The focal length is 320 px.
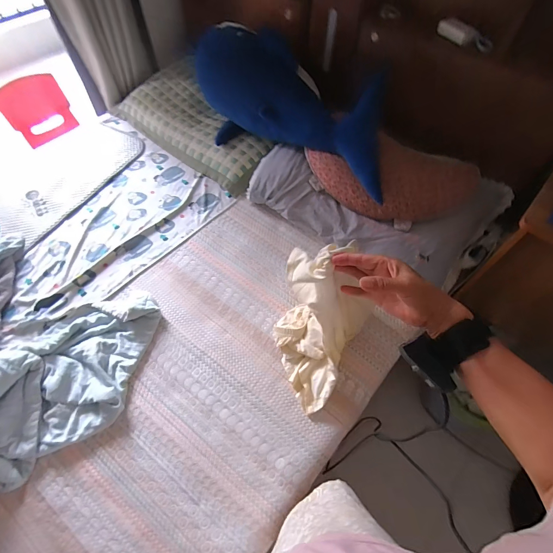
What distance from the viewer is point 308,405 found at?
0.78 meters

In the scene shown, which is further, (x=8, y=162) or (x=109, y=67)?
(x=8, y=162)

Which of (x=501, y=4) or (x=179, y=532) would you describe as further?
(x=501, y=4)

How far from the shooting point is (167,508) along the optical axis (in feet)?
2.23

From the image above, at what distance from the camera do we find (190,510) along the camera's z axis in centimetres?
67.8

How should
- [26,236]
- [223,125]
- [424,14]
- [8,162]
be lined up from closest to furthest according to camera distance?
[424,14], [26,236], [223,125], [8,162]

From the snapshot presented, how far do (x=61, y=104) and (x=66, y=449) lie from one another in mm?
1543

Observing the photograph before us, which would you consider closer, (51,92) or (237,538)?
(237,538)

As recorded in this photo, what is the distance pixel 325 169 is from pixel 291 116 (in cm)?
24.8

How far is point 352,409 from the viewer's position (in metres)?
0.80

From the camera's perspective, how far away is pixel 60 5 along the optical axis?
1090mm

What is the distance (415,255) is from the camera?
884mm

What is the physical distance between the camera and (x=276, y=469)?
0.72 meters

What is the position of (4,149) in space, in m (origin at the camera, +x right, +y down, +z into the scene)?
(-1.265, -0.591, 1.495)

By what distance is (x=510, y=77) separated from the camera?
809mm

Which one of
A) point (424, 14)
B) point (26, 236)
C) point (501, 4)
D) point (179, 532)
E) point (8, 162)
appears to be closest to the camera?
point (179, 532)

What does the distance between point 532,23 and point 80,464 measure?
1421 millimetres

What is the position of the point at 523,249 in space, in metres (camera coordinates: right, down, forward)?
(0.647, -0.071, 0.842)

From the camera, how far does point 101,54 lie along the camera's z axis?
1.24 m

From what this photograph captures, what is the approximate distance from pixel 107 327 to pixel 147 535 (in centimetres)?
48.1

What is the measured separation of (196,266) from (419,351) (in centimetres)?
73.9

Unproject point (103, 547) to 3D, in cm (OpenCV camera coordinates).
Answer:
(-34.6, 54.2, 64.2)

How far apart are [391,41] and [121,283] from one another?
3.516 ft
